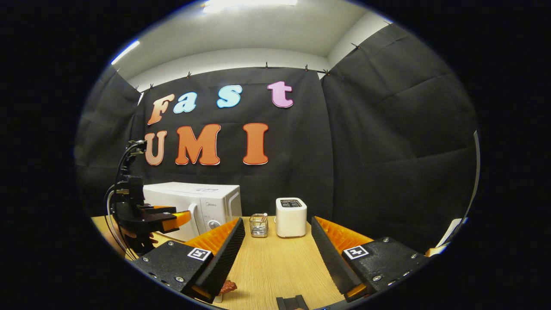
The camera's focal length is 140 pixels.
Q1. Check which of the spot at pixel 388,197 and the spot at pixel 224,140 is farther from the camera.
(A) the spot at pixel 388,197 (B) the spot at pixel 224,140
A1. B

Q2. Is it the spot at pixel 254,245 or the spot at pixel 307,181 that's farther from the camera?
(A) the spot at pixel 254,245 (B) the spot at pixel 307,181
A2. B

Q3. What's the depth to the spot at pixel 245,62?
(A) 20in (B) 43in
A3. B

Q4. Any idea how far the spot at pixel 254,245 is from the spot at pixel 224,140?
(A) 14in (B) 29in (C) 60in
A4. B

Q5. camera to the spot at pixel 298,110 distance pls
(A) 37in (B) 18in
A5. A

